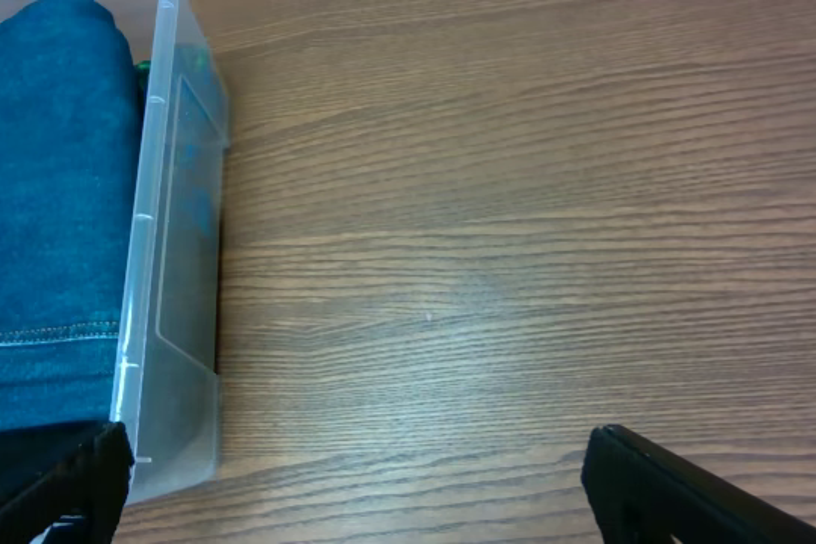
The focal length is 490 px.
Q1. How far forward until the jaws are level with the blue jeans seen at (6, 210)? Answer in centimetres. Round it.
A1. 21 cm forward.

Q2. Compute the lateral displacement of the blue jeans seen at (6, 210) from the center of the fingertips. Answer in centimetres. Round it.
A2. Roughly 22 cm to the left.

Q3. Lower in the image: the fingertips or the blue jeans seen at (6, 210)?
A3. In the image, the fingertips appear lower than the blue jeans seen at (6, 210).

